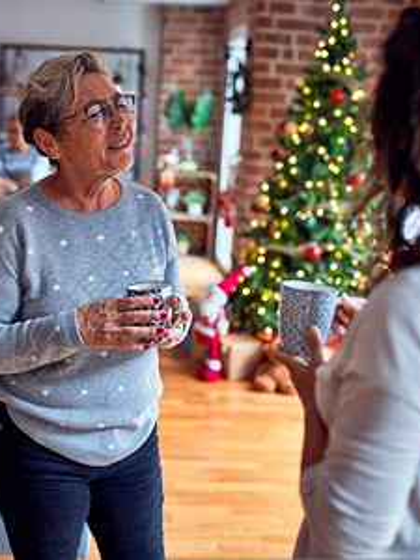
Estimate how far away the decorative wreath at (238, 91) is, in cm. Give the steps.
Edges: (241, 62), (238, 114)
True span ≈ 33.1 cm
Span in the image = √((241 - 238)² + (114 - 62)²) = 52 px
Focal length ≈ 770 px
Distance from the camera = focal length · true span / span in the image = 770 · 33.1 / 52 = 490.1 cm
